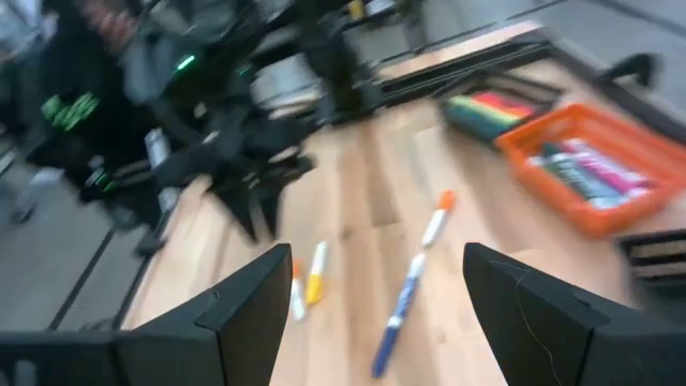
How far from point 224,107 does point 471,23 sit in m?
3.15

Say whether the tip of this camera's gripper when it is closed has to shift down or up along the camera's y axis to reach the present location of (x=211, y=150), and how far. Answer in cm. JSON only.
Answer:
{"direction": "up", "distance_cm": 6.2}

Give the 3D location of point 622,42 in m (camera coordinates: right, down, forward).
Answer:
(1.693, -0.923, 2.093)

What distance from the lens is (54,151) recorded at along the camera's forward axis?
68.6 cm

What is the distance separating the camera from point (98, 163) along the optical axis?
754 mm

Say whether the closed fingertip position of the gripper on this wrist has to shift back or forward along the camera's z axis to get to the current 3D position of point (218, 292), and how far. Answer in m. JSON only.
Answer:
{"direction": "back", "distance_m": 0.036}

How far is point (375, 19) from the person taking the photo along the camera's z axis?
338.2 cm

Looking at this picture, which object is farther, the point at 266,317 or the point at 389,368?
the point at 389,368

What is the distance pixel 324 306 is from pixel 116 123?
621 millimetres

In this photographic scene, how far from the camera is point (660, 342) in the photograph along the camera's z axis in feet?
0.15

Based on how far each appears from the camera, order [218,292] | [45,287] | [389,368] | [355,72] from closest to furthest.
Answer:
[218,292] < [389,368] < [355,72] < [45,287]

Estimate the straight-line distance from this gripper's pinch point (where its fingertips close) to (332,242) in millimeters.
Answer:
349

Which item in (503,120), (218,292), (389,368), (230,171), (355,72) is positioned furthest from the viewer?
(355,72)

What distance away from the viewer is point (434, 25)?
315.1 centimetres

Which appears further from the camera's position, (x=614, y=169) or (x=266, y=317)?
(x=614, y=169)

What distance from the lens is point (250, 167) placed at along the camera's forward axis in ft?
1.21

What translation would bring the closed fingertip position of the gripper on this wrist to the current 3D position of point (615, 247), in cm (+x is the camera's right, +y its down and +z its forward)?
(20.9, 2.5, 16.9)

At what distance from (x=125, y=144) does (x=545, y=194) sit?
2.609 ft

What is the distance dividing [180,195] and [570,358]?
0.70 meters

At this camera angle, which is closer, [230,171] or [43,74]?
[230,171]

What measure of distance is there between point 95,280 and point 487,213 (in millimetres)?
2275

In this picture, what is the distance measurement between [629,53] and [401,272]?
2.45m

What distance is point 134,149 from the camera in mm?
756

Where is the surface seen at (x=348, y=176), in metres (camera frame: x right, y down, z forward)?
(0.007, -0.027, 0.546)

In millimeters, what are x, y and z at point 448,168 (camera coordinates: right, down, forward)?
(146, -35, 485)

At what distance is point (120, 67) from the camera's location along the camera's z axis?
57.7cm

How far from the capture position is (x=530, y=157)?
1.397 feet
